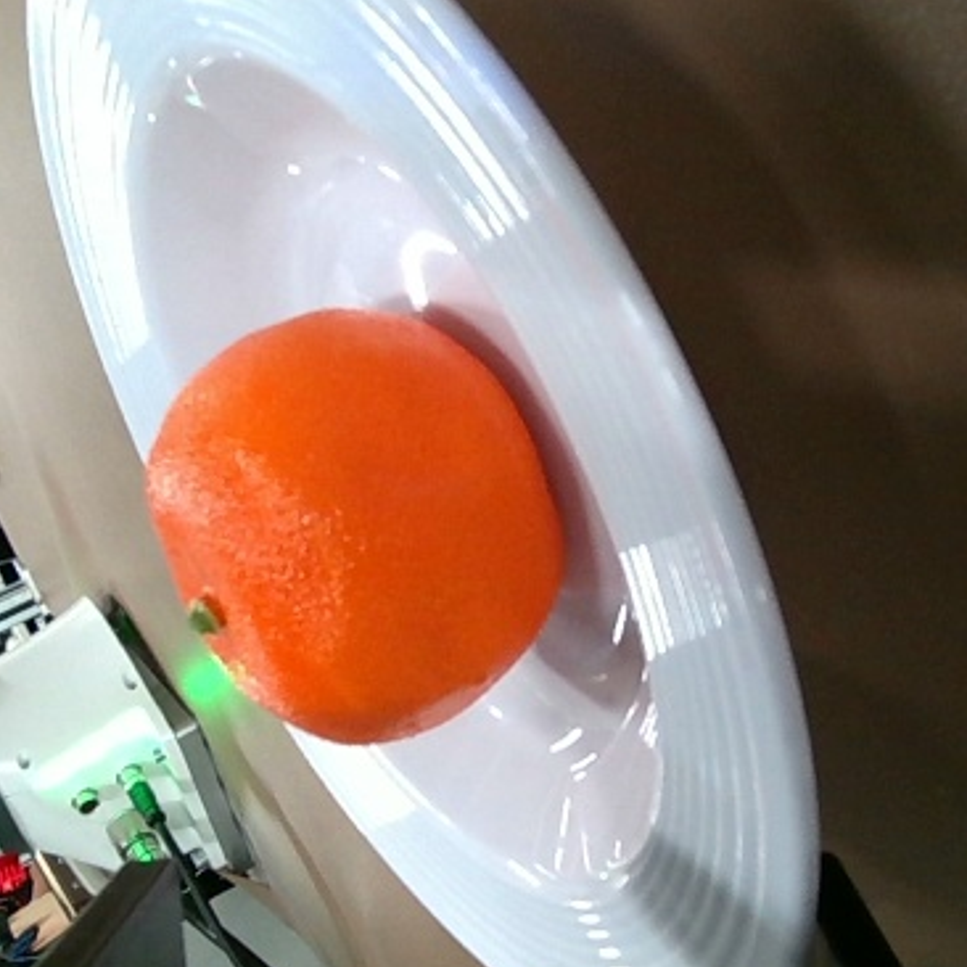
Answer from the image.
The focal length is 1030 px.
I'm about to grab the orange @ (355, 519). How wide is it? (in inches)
Best guess: 2.5 inches.

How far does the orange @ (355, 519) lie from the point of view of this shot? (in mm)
Roughly 149 millimeters from the viewpoint.

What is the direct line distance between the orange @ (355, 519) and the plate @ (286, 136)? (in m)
That's roughly 0.068 meters.

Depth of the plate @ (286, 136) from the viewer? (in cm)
16.9 centimeters, roughly.

